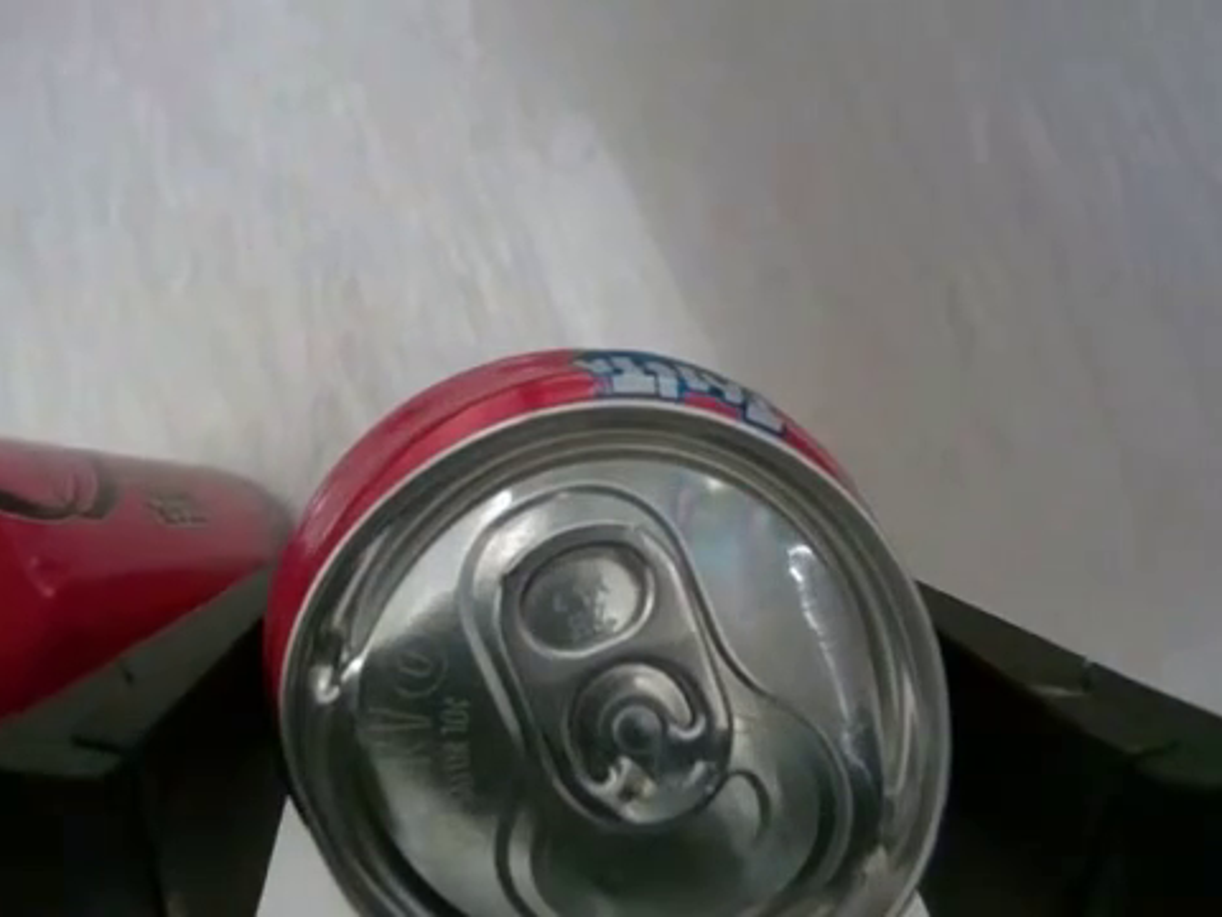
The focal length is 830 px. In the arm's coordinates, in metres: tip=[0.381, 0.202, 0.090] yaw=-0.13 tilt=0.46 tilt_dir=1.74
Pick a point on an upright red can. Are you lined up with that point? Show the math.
Upright red can: pixel (617, 676)
Going straight down, the gripper lands at: (590, 593)
Gap right in the image ≈ 0.004 m
Gap up in the image ≈ -0.003 m
Image right, in the arm's axes = (cos(yaw), sin(yaw)) = (cos(-0.13), sin(-0.13)) = (0.992, -0.130)
Image up, in the arm's axes = (-sin(yaw), cos(yaw)) = (0.130, 0.992)
Move = gap right × image right + gap up × image up = 0.004 × (0.992, -0.130) + (-0.003) × (0.130, 0.992) = (0.004, -0.003) m
Goal = tip + move = (0.381, 0.202) + (0.004, -0.003) = (0.385, 0.199) m
Length of the move = √(0.004² + (-0.003)²) = 0.005 m
Lined up (within 0.02 m)? 0.005 < 0.02, so yes
